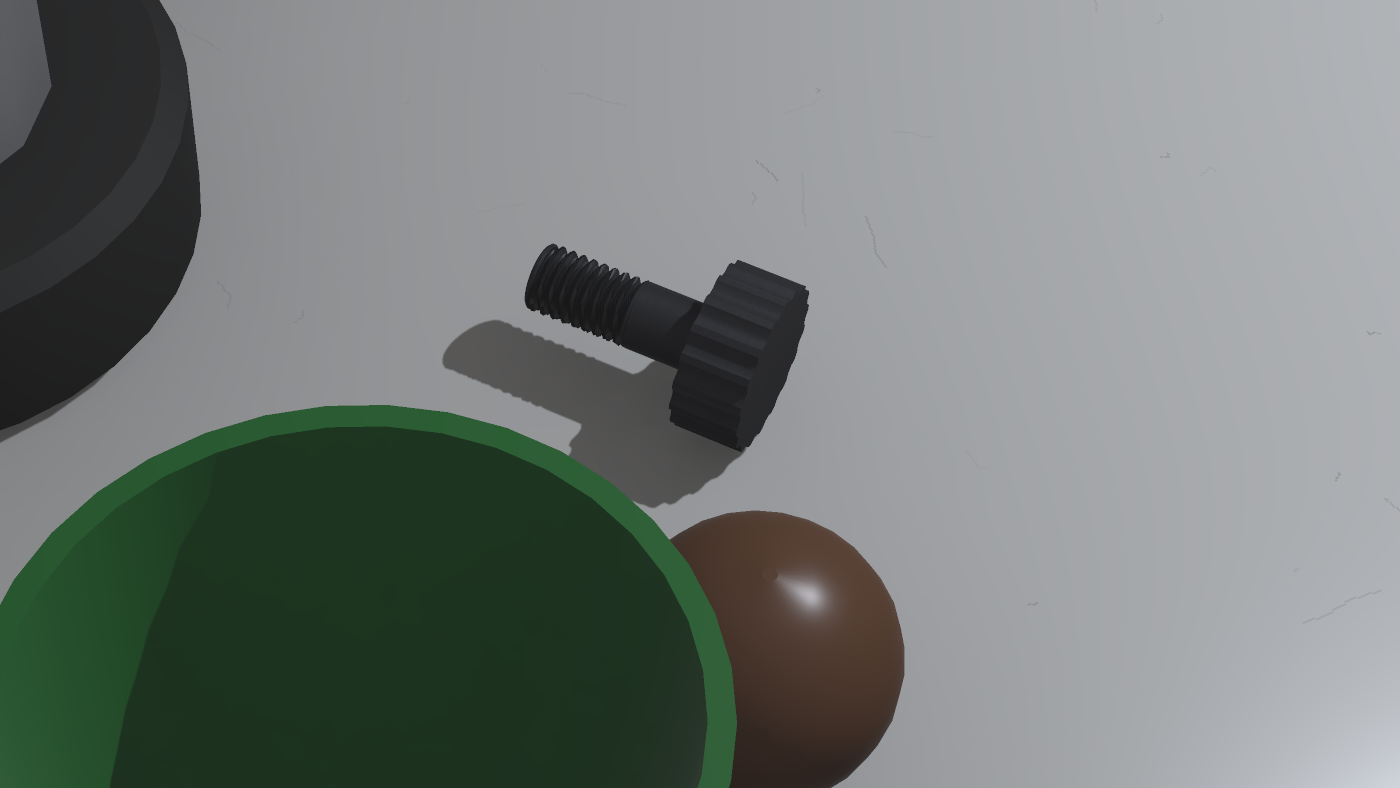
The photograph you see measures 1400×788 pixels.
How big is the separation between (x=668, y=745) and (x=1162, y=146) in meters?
0.230

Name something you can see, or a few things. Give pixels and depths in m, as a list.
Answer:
- ball (798,645): 0.359 m

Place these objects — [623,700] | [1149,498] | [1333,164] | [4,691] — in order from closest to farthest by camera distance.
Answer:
1. [4,691]
2. [623,700]
3. [1149,498]
4. [1333,164]

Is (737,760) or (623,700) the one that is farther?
(737,760)

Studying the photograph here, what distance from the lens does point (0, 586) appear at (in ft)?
1.324

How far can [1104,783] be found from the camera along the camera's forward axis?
395 mm

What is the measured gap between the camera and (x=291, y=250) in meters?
0.450

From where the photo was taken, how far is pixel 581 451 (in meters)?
0.428

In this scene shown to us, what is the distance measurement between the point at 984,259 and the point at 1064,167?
28mm

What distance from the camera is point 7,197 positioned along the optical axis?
1.335ft

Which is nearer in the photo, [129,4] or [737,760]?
[737,760]

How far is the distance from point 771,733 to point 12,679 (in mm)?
124

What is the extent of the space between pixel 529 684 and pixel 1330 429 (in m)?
0.184

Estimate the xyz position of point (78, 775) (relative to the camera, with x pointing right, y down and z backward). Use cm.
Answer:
(-6.9, 4.2, -28.9)

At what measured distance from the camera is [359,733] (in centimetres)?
32.5

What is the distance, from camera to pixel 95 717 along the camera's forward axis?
0.290 metres

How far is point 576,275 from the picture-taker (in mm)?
427

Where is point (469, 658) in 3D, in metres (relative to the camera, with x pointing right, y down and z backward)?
(-0.028, 0.032, -0.313)
